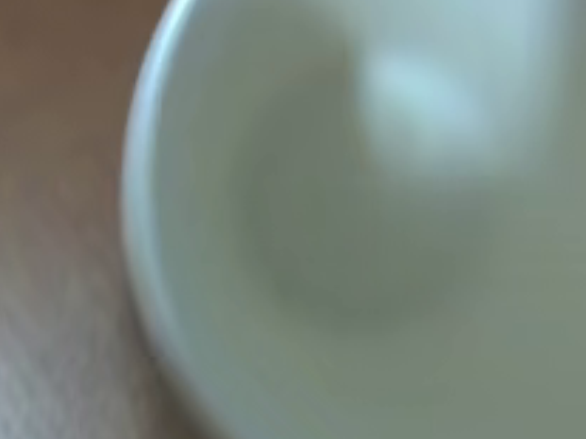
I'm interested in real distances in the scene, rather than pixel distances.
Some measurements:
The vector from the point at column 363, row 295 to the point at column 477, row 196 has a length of 28 millimetres.
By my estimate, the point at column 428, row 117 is 179 millimetres from the camera.
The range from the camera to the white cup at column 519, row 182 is 169 millimetres.
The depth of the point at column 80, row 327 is 176 millimetres.
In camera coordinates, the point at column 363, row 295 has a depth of 181 millimetres.
